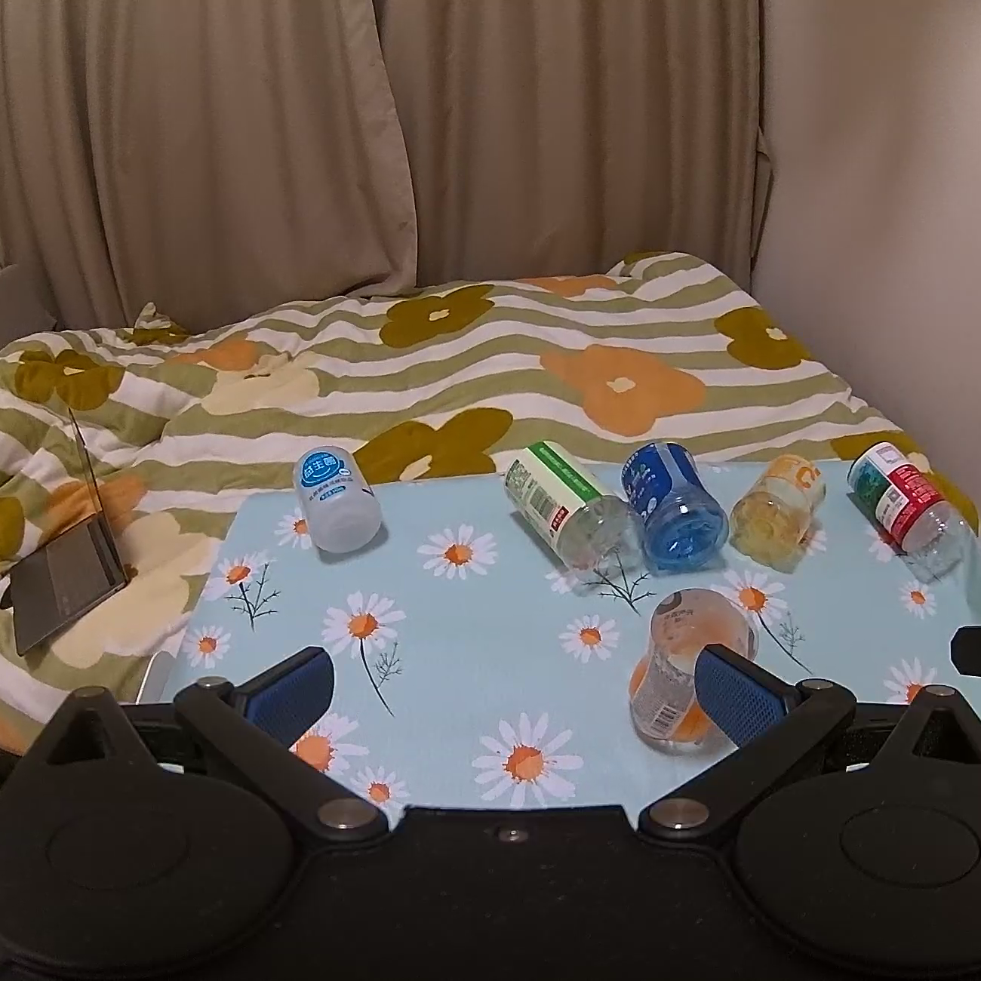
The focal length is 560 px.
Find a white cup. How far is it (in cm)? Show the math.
Position in the image: (337, 502)
Endpoints: (302, 510), (371, 489)
Size in pixels = sqrt((371 - 302)**2 + (510 - 489)**2) = 72 px
Physical size ~ 5.6 cm
Distance = focal length * physical size / size in pixels = 560 * 5.6 / 72 = 43.6 cm
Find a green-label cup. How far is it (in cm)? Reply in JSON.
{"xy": [567, 502], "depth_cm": 38.8}
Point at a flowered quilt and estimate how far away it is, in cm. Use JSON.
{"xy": [450, 363], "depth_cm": 100.9}
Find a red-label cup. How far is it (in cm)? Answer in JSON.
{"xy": [907, 506], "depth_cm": 39.2}
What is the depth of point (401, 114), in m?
1.071
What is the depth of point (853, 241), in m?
0.956
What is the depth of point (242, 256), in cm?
126.6
